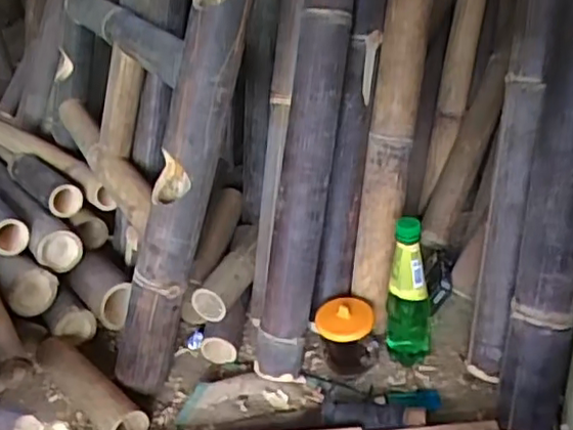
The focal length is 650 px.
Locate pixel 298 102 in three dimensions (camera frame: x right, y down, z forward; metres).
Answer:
(0.015, -0.145, 0.835)

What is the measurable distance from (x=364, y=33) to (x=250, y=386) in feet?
1.632

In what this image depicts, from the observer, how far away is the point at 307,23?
80.2 cm

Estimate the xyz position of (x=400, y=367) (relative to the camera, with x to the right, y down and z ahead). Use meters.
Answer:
(0.154, 0.206, 0.899)

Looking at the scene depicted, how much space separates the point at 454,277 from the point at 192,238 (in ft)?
1.308

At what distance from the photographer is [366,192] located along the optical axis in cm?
88.9

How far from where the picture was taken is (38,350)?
0.961m

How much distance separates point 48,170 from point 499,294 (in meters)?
0.786

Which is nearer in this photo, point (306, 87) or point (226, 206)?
point (306, 87)

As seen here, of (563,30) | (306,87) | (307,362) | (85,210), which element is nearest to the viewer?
(563,30)

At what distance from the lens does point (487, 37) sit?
117.6 centimetres

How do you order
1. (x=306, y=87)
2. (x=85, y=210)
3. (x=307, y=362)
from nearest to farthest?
(x=306, y=87)
(x=307, y=362)
(x=85, y=210)

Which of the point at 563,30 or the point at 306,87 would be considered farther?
the point at 306,87

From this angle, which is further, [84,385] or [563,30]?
[84,385]

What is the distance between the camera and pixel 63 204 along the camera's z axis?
3.549 feet

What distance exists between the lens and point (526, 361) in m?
0.742

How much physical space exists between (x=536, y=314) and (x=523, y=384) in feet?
0.268

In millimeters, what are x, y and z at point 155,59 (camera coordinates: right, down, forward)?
(-175, -206, 842)

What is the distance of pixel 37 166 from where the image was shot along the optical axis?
1.179 m

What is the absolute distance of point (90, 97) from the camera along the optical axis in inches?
51.28

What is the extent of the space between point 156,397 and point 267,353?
0.560 feet

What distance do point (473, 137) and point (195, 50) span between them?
57.8 cm

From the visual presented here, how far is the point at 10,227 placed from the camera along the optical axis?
1.004 meters
